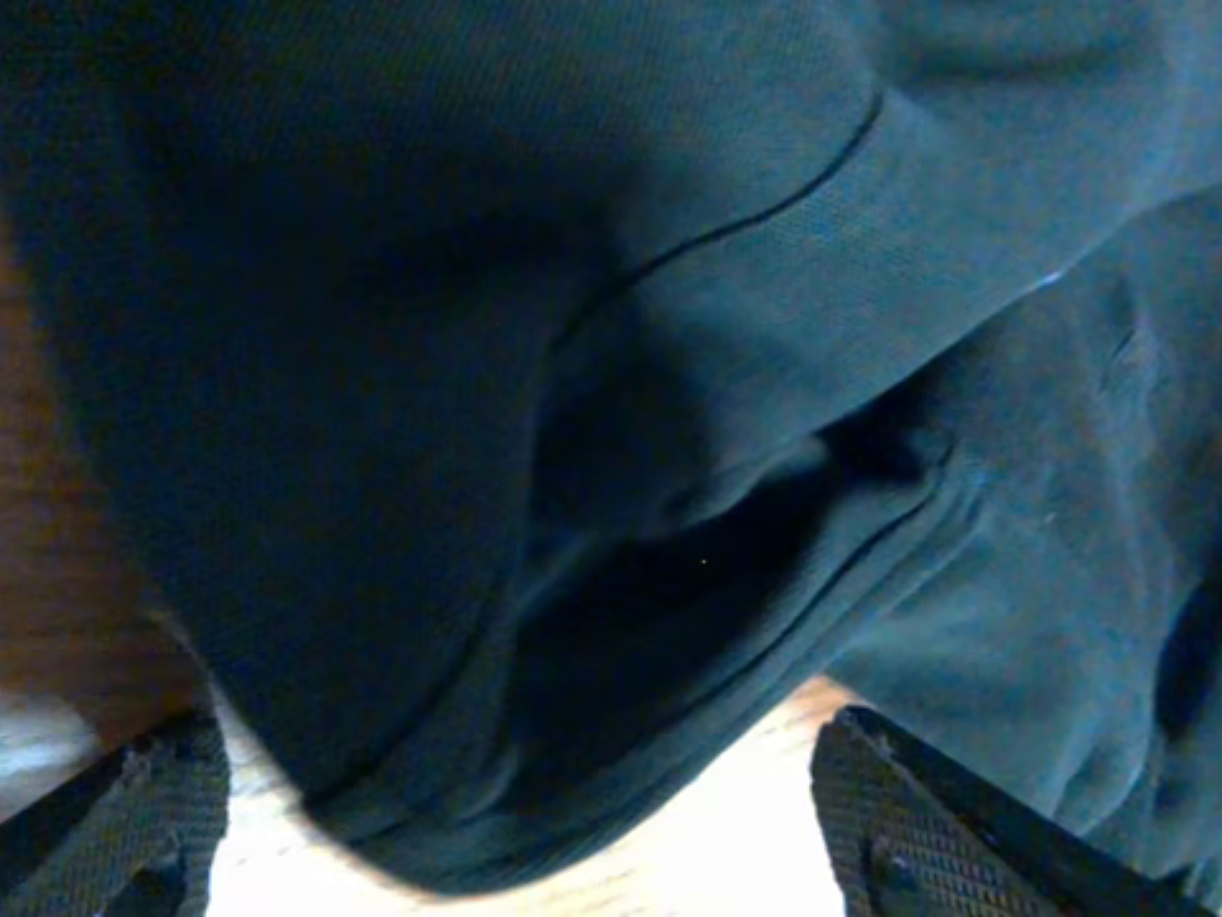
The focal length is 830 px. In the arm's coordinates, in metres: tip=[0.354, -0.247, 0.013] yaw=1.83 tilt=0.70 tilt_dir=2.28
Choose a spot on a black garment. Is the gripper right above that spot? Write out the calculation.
Black garment: pixel (604, 429)
Spot straight below the gripper: (471, 722)
Error right in the picture ≈ 0.023 m
Error up in the picture ≈ 0.035 m
Picture right, in the arm's axes = (cos(yaw), sin(yaw)) = (cos(1.83), sin(1.83)) = (-0.256, 0.967)
Picture up, in the arm's axes = (-sin(yaw), cos(yaw)) = (-0.967, -0.256)
Move = error right × picture right + error up × picture up = 0.023 × (-0.256, 0.967) + 0.035 × (-0.967, -0.256) = (-0.040, 0.013) m
Goal = tip + move = (0.354, -0.247) + (-0.040, 0.013) = (0.314, -0.234) m
Length of the move = √((-0.040)² + 0.013²) = 0.042 m
Lined up (within 0.02 m)? 0.042 ≥ 0.02, so no
